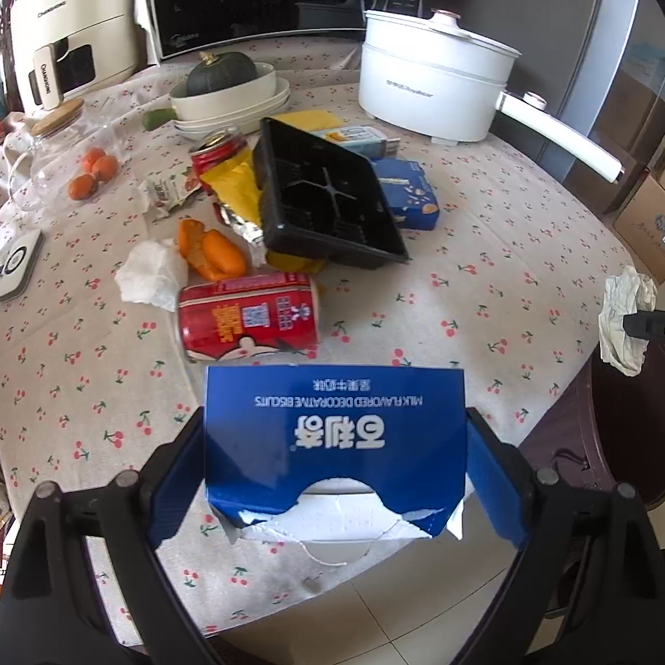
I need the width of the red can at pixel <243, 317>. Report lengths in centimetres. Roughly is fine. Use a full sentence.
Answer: The red can at pixel <243, 317> is approximately 5cm in width.
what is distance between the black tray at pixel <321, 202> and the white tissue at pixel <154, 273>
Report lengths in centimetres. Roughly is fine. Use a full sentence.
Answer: The real-world distance between the black tray at pixel <321, 202> and the white tissue at pixel <154, 273> is approximately 13cm.
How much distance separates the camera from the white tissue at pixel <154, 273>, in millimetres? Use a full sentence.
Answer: The camera sees the white tissue at pixel <154, 273> at a depth of 202mm.
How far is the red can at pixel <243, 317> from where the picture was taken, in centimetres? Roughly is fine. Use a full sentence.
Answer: The red can at pixel <243, 317> sits 18cm from the camera.
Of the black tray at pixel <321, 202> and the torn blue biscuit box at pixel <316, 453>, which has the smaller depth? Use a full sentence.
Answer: Looking at the black tray at pixel <321, 202> and the torn blue biscuit box at pixel <316, 453>, what sits nearer the lens is the torn blue biscuit box.
